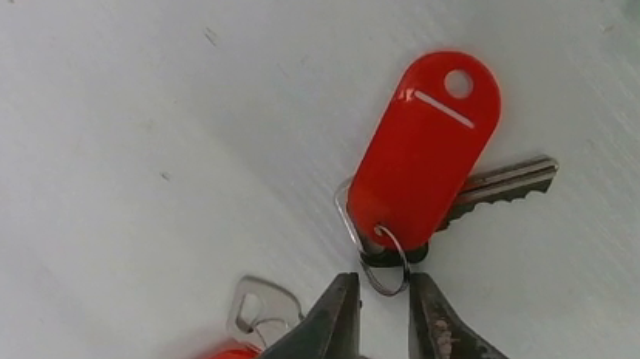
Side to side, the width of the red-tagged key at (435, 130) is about 0.02 metres.
